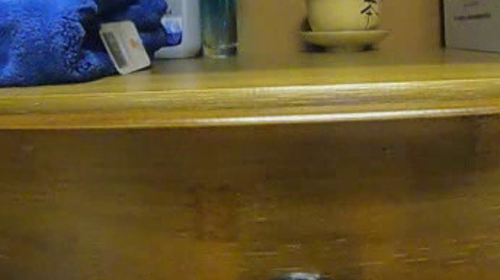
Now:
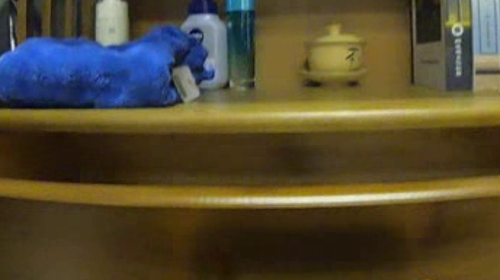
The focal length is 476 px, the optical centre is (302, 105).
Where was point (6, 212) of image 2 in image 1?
moved
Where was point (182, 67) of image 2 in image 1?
[119, 22]
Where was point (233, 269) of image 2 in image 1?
moved
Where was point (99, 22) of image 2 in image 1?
out of view
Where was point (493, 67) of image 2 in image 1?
out of view
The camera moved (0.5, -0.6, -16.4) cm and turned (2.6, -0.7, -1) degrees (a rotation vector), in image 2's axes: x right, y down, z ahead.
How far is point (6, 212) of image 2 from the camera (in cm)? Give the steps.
Same point in image 1: it moved, so can't triangulate
Estimated depth: about 14.9 cm
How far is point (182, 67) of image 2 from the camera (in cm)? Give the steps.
Same point in image 1: (119, 22)
Lens distortion: too large to triangulate
Estimated depth: about 45.9 cm
